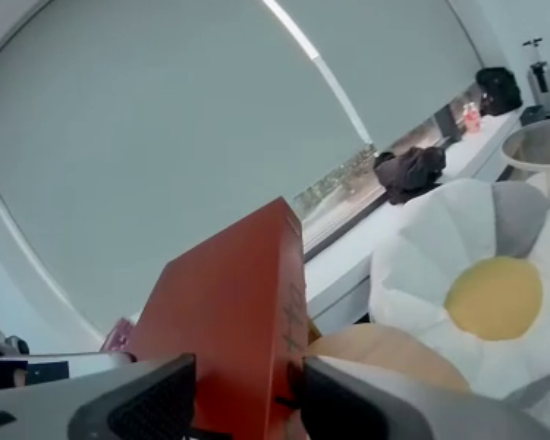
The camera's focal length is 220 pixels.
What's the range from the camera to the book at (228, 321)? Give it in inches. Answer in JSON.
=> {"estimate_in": 4.2}
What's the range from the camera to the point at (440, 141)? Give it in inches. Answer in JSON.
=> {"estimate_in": 57.9}
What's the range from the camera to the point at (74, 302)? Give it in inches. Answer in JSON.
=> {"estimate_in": 33.2}
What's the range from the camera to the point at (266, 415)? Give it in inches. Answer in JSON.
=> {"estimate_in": 2.7}
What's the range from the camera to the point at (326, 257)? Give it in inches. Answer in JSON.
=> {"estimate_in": 46.1}
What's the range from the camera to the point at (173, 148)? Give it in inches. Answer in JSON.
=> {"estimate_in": 36.3}
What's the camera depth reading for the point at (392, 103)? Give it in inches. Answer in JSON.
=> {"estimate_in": 46.1}
